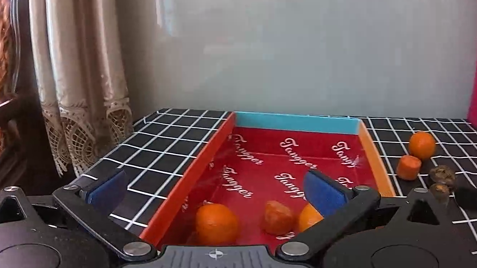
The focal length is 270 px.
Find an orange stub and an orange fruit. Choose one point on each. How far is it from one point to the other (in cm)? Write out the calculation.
Orange stub: pixel (409, 166), depth ≈ 25.0 cm
Orange fruit: pixel (217, 224), depth ≈ 18.7 cm
Difference in the image plane ≈ 22.6 cm
Depth difference = 25.0 − 18.7 = 6.3 cm
Total distance = √(difference in the image plane² + depth difference²) = √(22.6² + 6.3²) = 23.5 cm
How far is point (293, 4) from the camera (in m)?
0.465
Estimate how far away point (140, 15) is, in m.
0.564
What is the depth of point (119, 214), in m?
0.247
